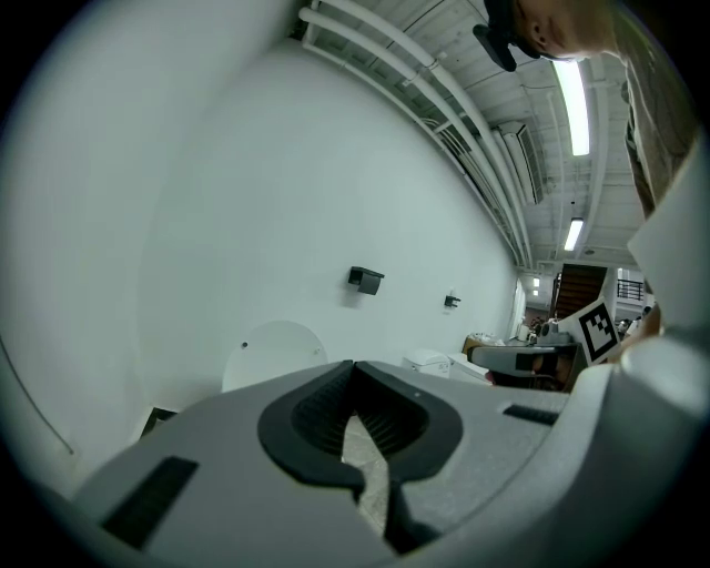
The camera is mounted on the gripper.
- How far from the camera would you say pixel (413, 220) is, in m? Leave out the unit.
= 1.26
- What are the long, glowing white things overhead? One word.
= Lights
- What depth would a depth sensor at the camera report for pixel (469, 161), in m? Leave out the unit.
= 1.55
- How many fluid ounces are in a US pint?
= 16 fluid ounces
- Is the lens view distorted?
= Yes, it's a wide fisheye view with curved lines and dark corners.
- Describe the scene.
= A grey gripper with black fingers fills the lower part of a fisheye view, facing a plain pale wall with two small dark fixtures on it. Pipes and lights run along the ceiling, and part of a person shows at the upper right. Farther back on the right are a black-and-white square marker, some cluttered furniture and what looks like a staircase.
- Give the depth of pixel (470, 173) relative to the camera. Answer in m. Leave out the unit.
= 1.77
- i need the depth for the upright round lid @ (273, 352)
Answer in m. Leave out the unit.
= 0.51
